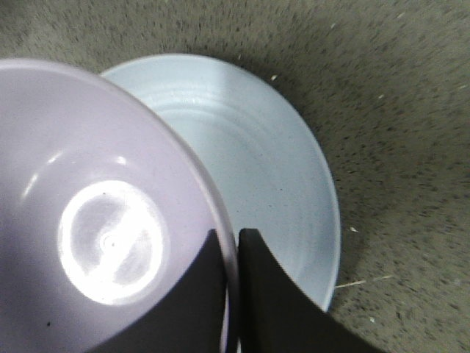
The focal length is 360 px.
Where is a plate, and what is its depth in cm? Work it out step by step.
Position in the image: (261, 156)
Edges: (166, 54), (338, 257)
Span in the image = √((338 − 166)² + (257 − 54)²) = 266 px
True span ≈ 16.1 cm
Depth = focal length × true span ÷ span in the image = 360 × 16.1 ÷ 266 = 21.8 cm
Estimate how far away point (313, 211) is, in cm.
21.1
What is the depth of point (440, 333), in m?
0.200
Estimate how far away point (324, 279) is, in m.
0.196
